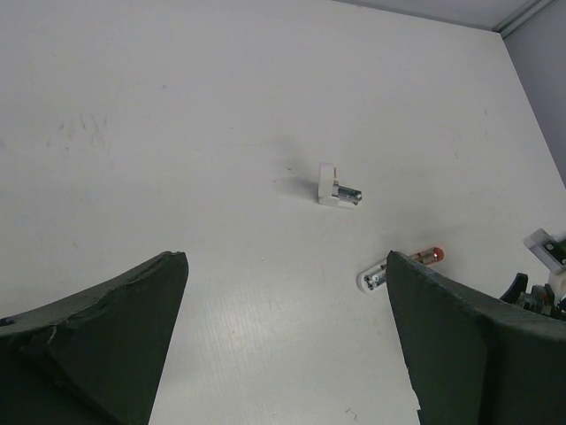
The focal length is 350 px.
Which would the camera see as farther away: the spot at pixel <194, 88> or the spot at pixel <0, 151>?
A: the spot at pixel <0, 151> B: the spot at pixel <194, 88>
B
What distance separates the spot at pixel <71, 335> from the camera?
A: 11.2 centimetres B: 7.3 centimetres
B
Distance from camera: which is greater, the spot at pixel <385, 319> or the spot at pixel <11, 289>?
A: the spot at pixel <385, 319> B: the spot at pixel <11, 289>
A
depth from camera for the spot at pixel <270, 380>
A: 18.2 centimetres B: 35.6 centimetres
B
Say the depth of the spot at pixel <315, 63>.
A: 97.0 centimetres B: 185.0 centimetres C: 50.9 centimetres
C
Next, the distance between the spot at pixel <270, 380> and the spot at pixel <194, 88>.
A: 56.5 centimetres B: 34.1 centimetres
B
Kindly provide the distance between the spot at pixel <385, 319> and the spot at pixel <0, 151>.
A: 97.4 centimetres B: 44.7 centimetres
B
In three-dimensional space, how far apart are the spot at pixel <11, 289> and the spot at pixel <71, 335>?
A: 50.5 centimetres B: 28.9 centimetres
B
